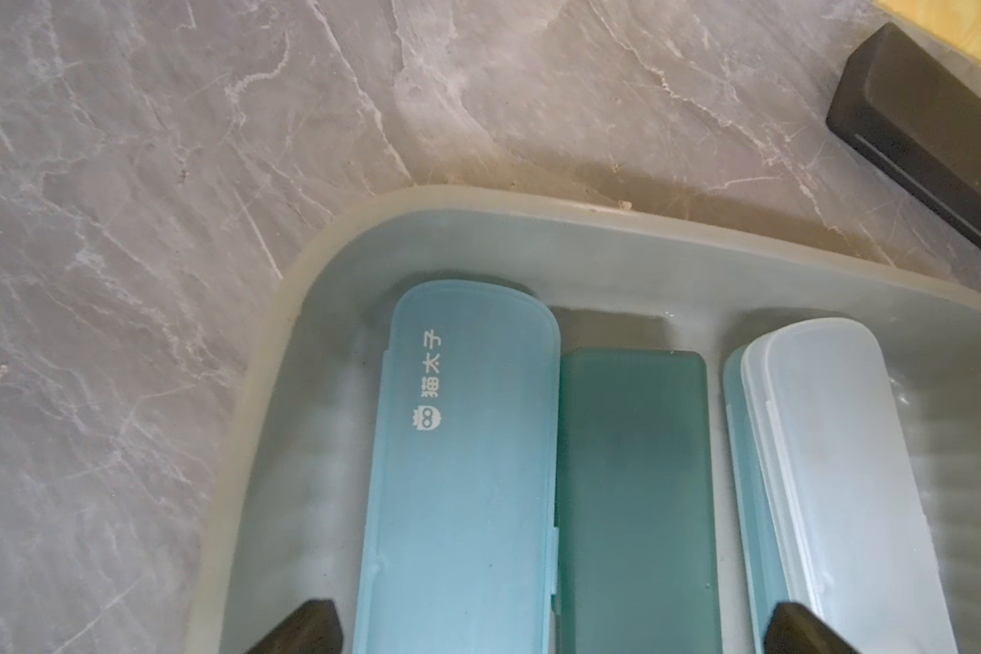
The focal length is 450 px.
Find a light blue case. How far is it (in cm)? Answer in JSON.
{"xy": [457, 559], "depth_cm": 17.7}
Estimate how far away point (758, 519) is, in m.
0.22
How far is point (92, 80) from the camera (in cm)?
19.1
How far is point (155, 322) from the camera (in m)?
0.18
